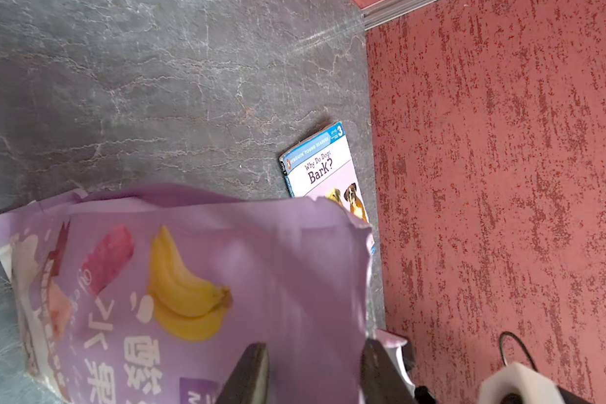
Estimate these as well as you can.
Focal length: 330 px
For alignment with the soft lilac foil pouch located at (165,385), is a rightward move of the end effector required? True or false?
False

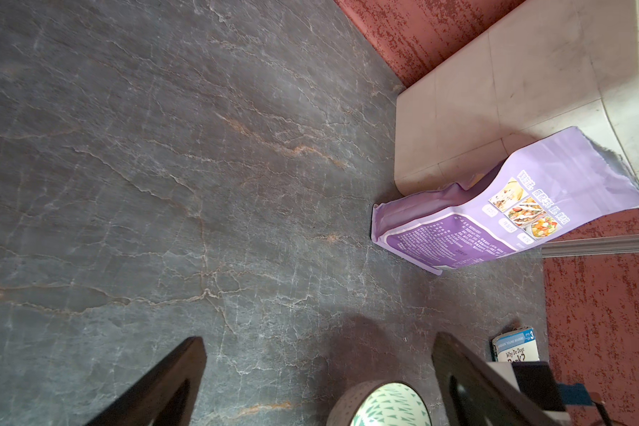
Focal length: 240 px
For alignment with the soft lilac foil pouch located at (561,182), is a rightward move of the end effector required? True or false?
True

